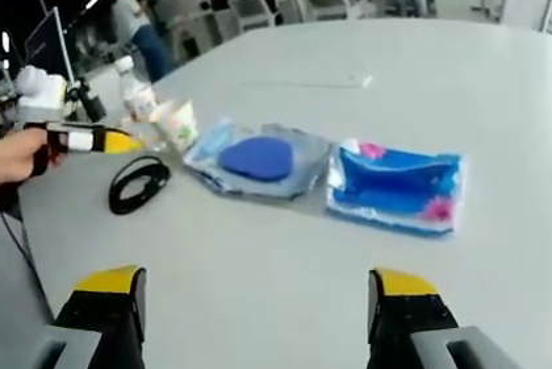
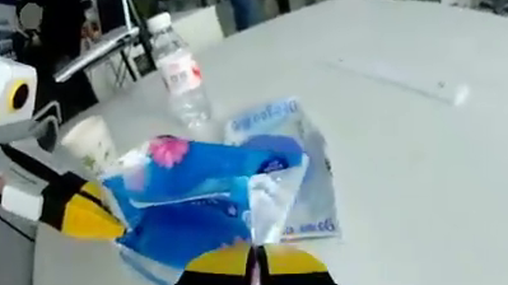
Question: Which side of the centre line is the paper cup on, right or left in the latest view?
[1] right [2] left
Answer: 2

